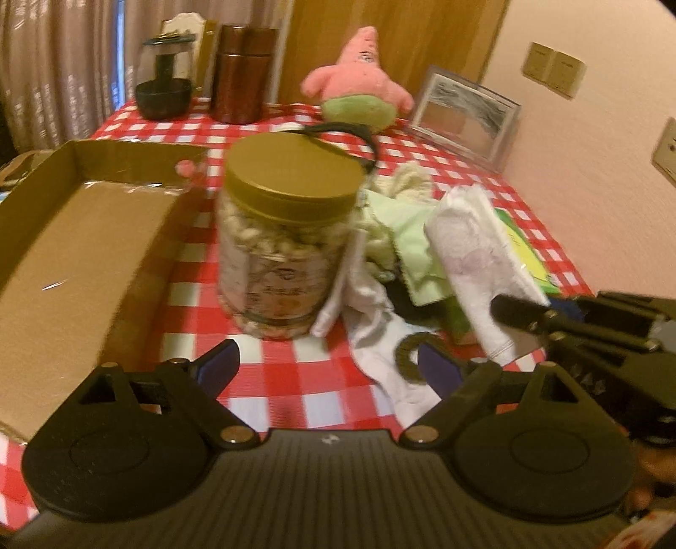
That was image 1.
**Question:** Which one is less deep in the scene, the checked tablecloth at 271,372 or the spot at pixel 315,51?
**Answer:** the checked tablecloth at 271,372

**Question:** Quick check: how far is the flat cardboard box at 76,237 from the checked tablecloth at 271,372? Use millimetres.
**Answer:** 261 mm

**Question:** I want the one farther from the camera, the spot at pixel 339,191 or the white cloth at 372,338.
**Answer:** the white cloth at 372,338

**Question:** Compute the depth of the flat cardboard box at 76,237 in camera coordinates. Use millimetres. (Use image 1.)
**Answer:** 262 mm

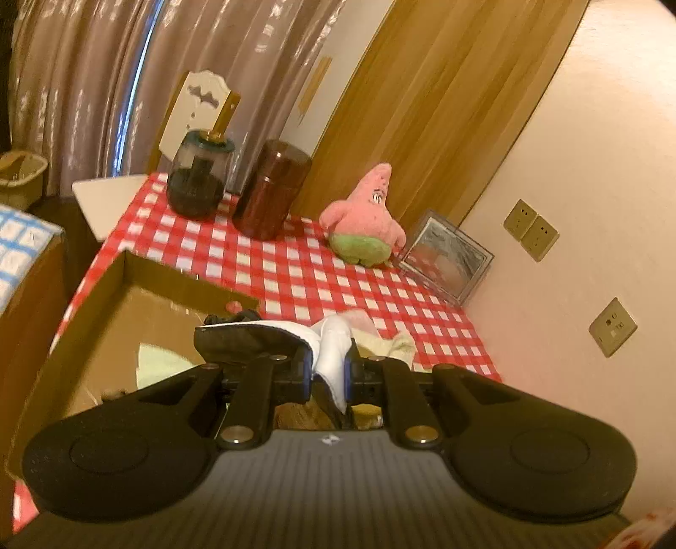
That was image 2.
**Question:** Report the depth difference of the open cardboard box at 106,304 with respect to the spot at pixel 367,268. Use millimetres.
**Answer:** -414 mm

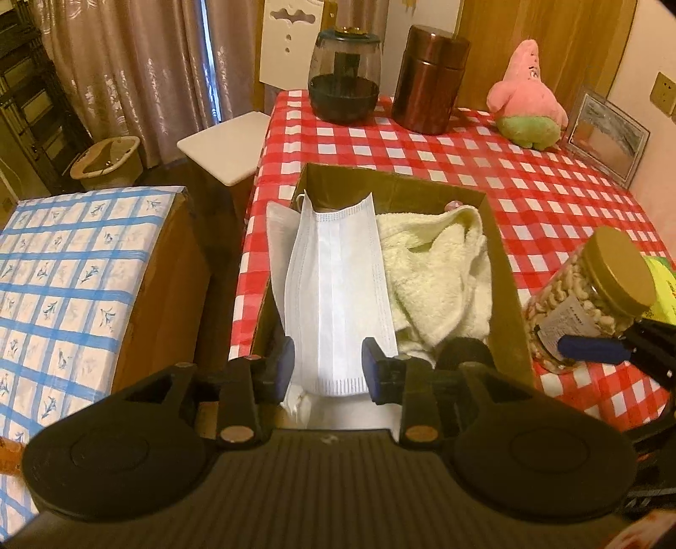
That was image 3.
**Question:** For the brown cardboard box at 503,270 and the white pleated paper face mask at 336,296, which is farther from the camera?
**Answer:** the brown cardboard box

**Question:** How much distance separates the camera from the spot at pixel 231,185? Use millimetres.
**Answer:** 913 mm

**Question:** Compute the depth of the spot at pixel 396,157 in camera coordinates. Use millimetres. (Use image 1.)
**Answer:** 547 mm

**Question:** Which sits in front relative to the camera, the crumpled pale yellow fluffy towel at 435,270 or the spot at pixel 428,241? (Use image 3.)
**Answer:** the crumpled pale yellow fluffy towel at 435,270

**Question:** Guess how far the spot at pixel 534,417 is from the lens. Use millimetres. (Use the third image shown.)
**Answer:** 53 mm

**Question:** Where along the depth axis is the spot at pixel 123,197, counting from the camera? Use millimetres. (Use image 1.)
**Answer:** 322 mm

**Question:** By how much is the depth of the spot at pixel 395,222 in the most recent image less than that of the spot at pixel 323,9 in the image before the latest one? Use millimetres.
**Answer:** 798 mm

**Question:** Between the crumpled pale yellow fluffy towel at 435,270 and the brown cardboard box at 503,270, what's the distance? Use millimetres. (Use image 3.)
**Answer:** 105 mm

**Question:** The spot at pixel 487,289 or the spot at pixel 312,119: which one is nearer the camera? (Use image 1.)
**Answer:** the spot at pixel 487,289

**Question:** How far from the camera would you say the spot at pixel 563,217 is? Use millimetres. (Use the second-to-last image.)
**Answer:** 586 mm

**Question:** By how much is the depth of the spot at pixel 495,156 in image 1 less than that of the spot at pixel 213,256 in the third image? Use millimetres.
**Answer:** 649 mm

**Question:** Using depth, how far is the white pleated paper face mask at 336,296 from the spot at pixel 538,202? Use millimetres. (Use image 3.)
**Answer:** 410 mm

